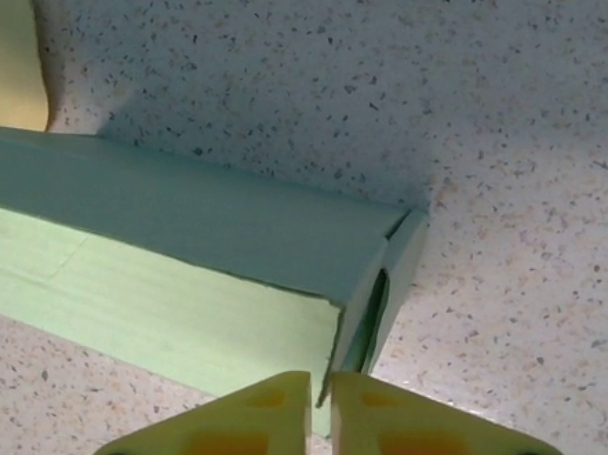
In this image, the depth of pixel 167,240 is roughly one hundred millimetres.
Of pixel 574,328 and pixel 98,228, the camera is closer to pixel 98,228.
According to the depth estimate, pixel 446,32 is two hundred millimetres from the camera.
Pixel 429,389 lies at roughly two hundred eighteen millimetres from the camera.
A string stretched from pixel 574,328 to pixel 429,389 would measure sixty millimetres.
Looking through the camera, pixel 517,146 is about one hundred ninety-eight millimetres away.
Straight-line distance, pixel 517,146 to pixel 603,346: eighty millimetres.
